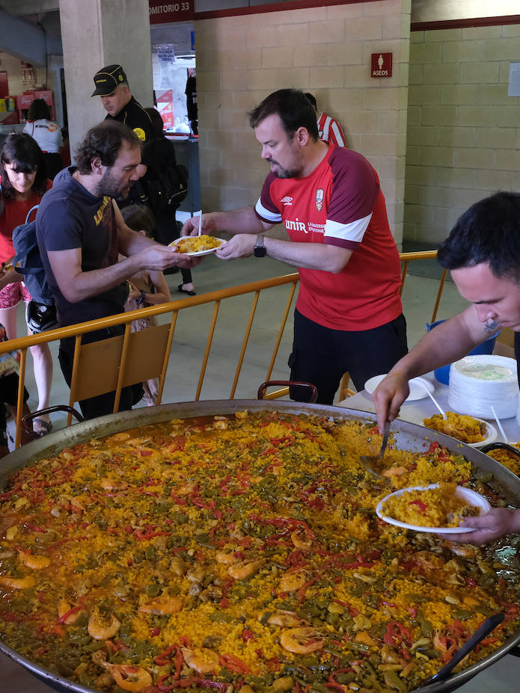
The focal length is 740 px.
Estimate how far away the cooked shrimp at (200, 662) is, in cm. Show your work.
Edges: (183, 659), (219, 660)
True span ~ 7.8 cm
Span in the image = sqrt((219 - 183)**2 + (660 - 659)**2) = 36 px
Depth = focal length * true span / span in the image = 740 * 7.8 / 36 = 160.3 cm
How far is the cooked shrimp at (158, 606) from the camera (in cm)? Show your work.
Edges: (138, 607), (182, 603)
True span ~ 10.6 cm
Span in the image = sqrt((182 - 138)**2 + (607 - 603)**2) = 44 px
Depth = focal length * true span / span in the image = 740 * 10.6 / 44 = 178.3 cm
